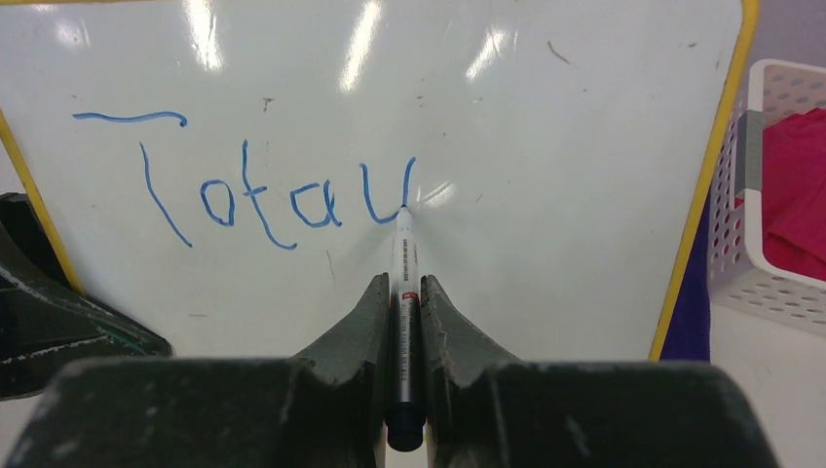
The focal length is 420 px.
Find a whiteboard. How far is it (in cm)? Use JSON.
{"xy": [233, 129], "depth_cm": 20.5}
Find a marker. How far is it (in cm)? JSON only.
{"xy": [405, 402], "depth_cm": 9.0}
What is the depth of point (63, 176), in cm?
21.7
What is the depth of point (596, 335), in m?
0.26
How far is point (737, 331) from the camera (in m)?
0.34
